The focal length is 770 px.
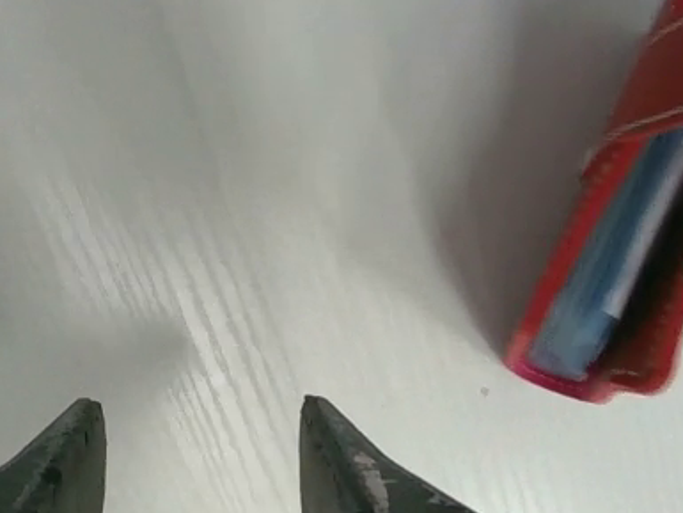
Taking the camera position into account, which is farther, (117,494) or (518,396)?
(518,396)

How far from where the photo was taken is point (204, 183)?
0.557 ft

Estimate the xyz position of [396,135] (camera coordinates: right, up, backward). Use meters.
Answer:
(0.012, 0.029, -0.194)

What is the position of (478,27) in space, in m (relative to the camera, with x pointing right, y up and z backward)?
(0.032, 0.056, -0.203)

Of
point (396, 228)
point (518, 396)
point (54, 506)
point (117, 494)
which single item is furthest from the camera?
point (518, 396)

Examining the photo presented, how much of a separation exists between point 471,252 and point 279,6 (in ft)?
0.262

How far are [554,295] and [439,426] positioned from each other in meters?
0.045

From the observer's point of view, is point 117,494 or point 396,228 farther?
point 396,228

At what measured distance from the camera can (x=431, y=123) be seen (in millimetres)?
199

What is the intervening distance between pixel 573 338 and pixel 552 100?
0.063 metres

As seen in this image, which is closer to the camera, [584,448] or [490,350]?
[490,350]

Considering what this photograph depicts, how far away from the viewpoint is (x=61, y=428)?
116 mm

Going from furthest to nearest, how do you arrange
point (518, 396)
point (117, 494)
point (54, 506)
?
1. point (518, 396)
2. point (117, 494)
3. point (54, 506)

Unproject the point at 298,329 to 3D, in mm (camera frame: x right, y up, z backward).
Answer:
(-11, -18, -185)

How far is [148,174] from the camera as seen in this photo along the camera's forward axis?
0.163 meters

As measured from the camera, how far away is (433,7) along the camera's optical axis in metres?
0.196

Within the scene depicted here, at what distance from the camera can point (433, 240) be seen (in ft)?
0.665

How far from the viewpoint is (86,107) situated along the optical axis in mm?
155

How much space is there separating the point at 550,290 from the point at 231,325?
0.271 feet

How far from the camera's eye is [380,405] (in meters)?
0.199

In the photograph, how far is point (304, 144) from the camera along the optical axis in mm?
181

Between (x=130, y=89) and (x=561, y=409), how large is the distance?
0.496 feet

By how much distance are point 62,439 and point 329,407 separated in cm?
4.7
